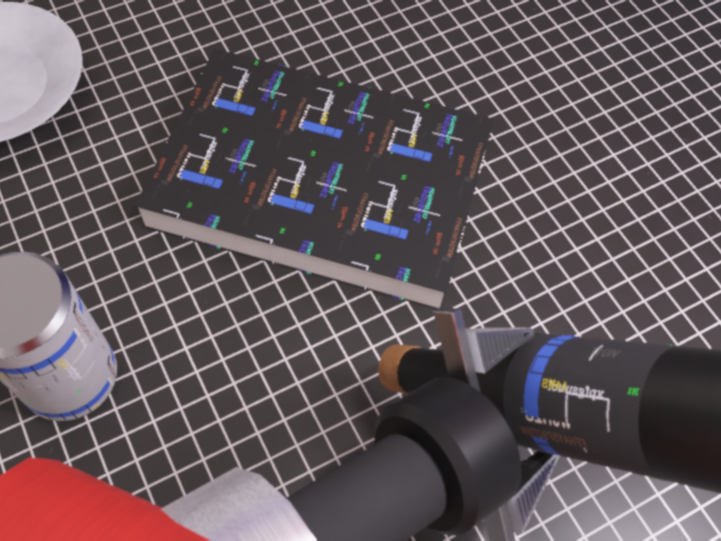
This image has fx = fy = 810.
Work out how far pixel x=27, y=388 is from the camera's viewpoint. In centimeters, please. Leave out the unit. 47.9
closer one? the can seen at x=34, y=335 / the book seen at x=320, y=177 can
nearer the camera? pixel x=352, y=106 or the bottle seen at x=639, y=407 bottle seen at x=639, y=407
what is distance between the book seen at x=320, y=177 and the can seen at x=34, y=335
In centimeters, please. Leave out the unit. 24.6
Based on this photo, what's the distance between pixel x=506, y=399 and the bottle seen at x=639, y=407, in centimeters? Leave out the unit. 7.3
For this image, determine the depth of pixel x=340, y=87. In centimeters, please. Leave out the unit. 64.6
